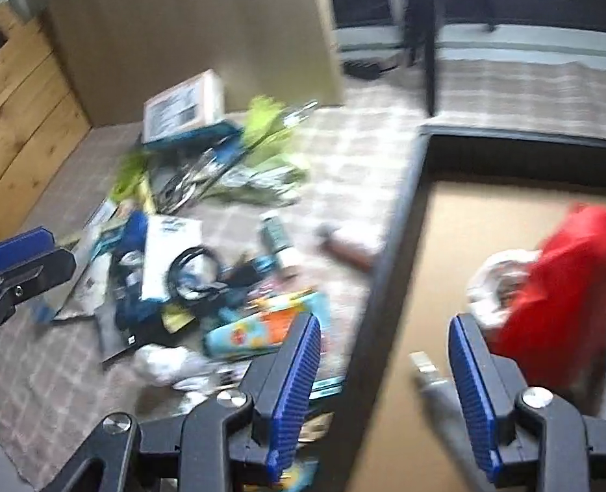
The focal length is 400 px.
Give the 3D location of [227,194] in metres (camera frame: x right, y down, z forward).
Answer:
(-0.084, -0.055, 0.432)

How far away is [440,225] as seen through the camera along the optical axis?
1.035 ft

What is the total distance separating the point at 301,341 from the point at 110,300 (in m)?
0.363

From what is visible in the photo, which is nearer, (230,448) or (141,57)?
(230,448)

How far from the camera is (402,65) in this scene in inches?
18.37

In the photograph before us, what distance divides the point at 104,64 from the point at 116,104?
0.080 m

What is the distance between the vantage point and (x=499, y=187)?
0.311 m

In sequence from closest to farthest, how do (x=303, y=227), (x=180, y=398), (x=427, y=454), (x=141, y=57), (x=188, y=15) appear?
(x=427, y=454), (x=180, y=398), (x=303, y=227), (x=188, y=15), (x=141, y=57)

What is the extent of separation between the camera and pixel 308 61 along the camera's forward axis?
427mm

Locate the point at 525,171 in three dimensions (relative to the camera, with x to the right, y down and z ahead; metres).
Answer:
(0.189, -0.063, 0.300)

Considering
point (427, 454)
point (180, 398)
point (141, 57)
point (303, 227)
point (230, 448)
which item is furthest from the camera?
point (141, 57)

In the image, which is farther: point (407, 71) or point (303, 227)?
point (407, 71)

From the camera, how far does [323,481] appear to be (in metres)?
0.206

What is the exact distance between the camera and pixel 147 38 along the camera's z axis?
0.502 meters

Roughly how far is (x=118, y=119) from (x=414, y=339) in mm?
653

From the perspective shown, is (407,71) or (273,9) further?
(407,71)

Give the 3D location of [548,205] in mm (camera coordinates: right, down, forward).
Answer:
(200, -32, 284)

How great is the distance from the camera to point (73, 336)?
40.3 centimetres

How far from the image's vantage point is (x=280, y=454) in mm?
72

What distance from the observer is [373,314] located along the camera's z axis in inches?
9.80

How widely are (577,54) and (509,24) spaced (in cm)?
9.9

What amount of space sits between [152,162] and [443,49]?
0.419m

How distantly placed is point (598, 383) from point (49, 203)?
781mm
